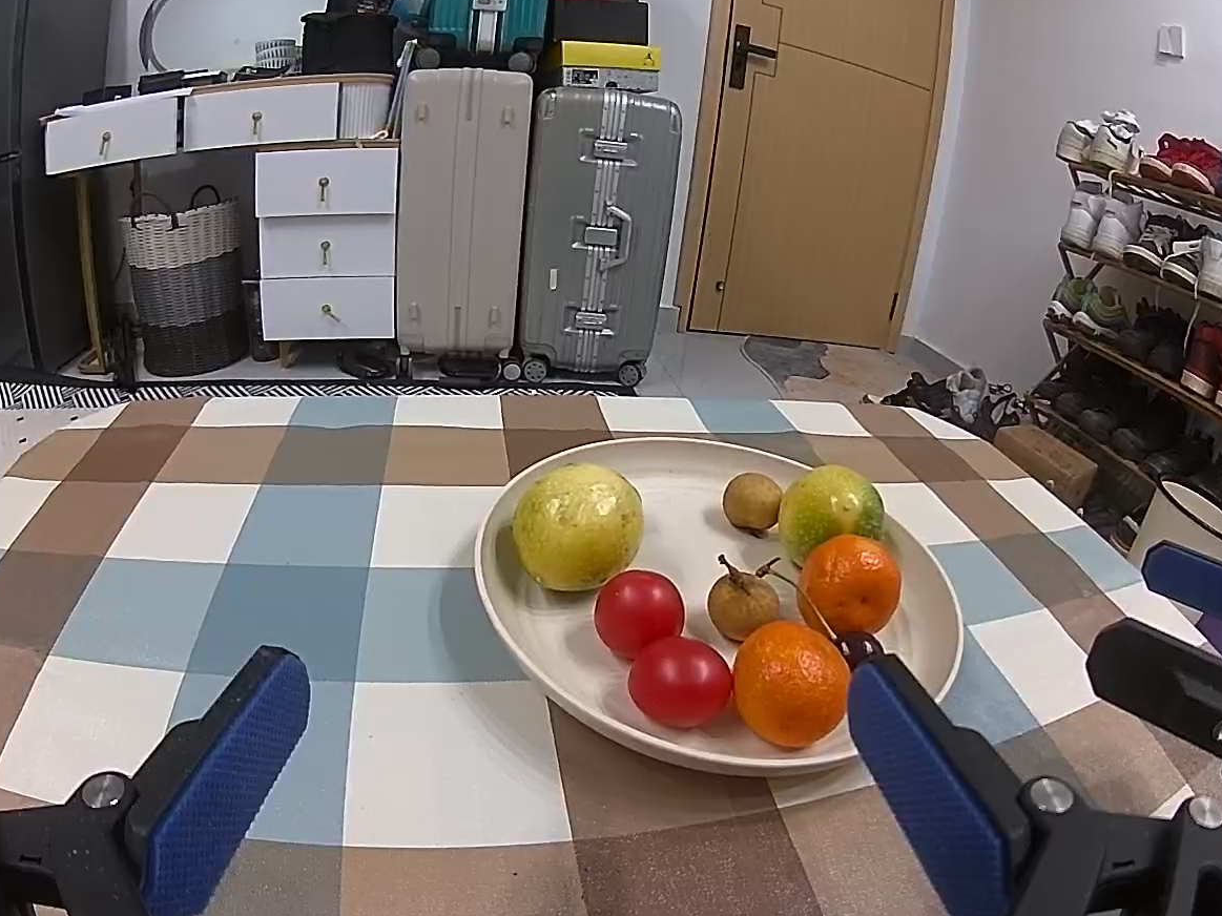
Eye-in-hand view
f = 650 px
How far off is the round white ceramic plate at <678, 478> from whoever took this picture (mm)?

324 mm

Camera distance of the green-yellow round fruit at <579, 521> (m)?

0.226 m

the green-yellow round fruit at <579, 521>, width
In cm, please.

4.8 cm

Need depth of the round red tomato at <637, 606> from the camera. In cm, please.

21.0 cm

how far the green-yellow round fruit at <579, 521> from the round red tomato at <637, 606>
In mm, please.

37 mm

